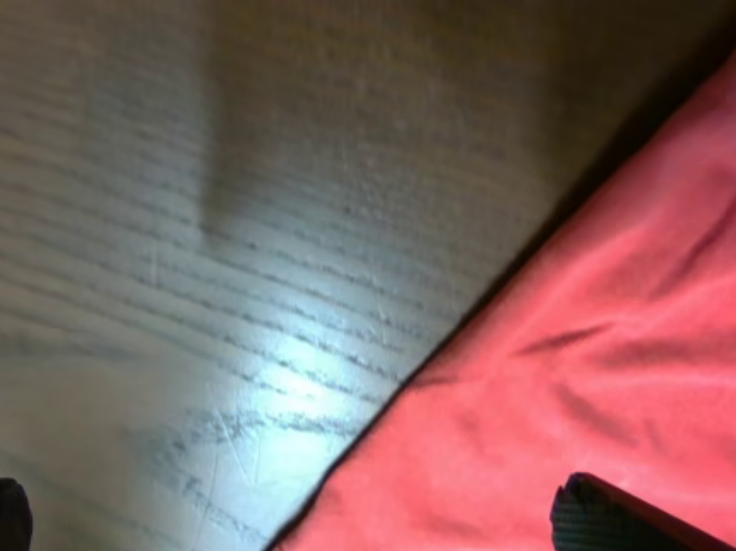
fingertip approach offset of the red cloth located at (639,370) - 0.059 m
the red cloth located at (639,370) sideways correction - 0.097 m right
